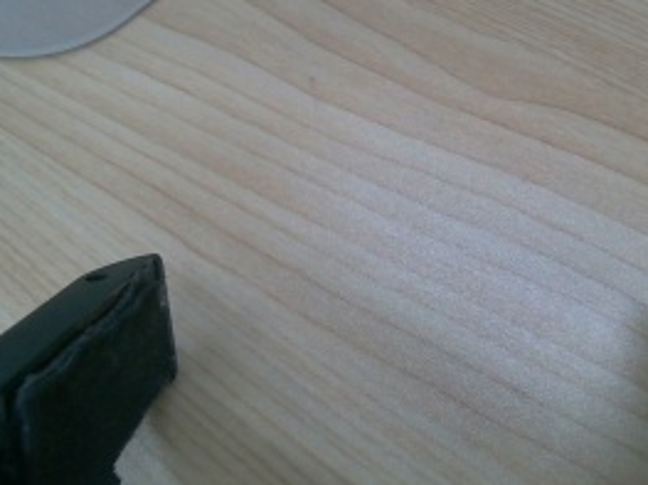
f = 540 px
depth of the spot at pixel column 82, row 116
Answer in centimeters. 13.0 centimeters
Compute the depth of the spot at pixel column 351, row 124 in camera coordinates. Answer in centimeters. 12.2 centimeters
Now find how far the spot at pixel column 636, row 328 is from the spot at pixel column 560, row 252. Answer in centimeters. 2.0 centimeters
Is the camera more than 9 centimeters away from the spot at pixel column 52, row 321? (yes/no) No
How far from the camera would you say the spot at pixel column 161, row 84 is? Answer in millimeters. 132 millimeters
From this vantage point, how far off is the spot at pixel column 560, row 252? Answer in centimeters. 10.3 centimeters
